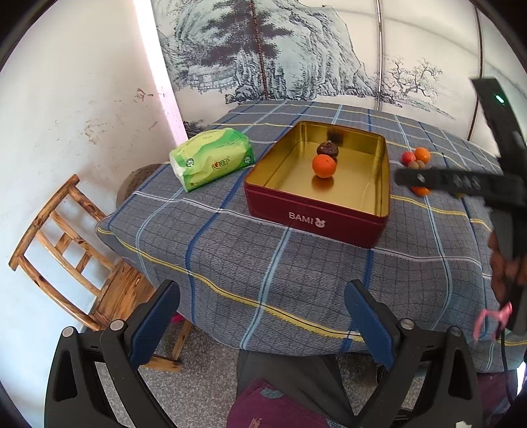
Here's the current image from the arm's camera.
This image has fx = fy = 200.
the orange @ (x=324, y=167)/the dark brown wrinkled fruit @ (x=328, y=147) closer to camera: the orange
